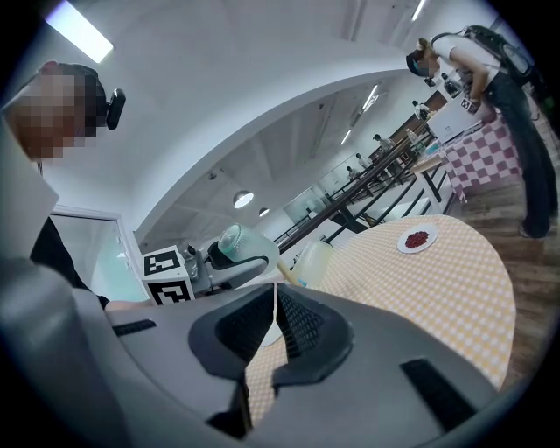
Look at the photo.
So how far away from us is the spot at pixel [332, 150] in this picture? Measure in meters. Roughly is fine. Looks like 5.75 m.
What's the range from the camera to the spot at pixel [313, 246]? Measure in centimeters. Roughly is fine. I'd say 30 cm.
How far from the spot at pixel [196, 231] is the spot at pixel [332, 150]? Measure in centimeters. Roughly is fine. Looks like 735 cm.
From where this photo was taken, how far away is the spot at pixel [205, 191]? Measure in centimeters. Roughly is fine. Close to 382 cm.
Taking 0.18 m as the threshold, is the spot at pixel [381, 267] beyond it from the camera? Yes
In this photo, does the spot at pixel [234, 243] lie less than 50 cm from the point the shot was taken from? Yes
